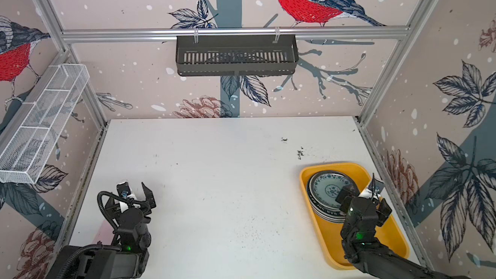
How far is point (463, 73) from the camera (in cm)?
73.6
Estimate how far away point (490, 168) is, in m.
0.665
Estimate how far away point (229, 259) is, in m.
0.861
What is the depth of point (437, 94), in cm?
81.6
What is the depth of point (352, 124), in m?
1.223
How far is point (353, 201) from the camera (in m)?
0.693
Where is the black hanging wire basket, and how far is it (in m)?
(197, 55), 0.955 m
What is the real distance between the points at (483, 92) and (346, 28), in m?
0.437
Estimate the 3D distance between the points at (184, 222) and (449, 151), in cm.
82.5
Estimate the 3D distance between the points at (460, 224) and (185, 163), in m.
0.877
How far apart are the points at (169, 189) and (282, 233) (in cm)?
42.4
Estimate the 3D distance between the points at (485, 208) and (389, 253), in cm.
32.4
